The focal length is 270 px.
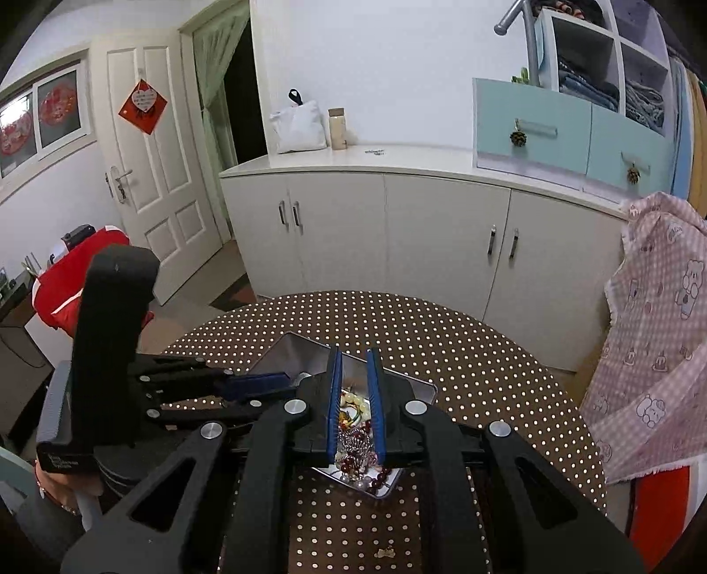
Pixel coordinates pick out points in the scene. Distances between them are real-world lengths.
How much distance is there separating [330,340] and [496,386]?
19.1cm

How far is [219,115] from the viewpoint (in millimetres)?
1760

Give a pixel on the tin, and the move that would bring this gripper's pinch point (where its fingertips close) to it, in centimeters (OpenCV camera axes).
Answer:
(291, 349), offset (-5.8, 2.0, 11.9)

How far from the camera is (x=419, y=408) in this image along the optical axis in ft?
0.258

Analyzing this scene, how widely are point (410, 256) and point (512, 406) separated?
0.697 meters

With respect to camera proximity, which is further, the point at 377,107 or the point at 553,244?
the point at 377,107

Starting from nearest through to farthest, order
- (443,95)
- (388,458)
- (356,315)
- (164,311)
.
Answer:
(388,458)
(356,315)
(443,95)
(164,311)

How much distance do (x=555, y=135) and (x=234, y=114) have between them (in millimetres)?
2232

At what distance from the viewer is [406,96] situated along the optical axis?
0.923 m

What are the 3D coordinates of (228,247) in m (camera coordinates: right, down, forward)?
(-1.043, -0.353, 2.143)

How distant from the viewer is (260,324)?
344 millimetres

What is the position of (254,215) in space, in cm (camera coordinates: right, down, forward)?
(-41.1, -31.0, 108.1)

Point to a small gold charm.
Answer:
(385, 552)

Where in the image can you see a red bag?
(80, 273)

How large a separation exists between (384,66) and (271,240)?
91.3cm

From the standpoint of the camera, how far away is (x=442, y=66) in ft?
2.555

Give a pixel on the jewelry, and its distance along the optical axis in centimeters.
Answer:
(354, 442), 19.6 centimeters

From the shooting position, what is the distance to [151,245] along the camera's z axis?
4.715 ft

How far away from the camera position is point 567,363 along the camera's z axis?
2.642 feet

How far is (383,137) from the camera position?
1.080 meters

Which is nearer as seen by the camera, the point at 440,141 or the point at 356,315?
the point at 356,315
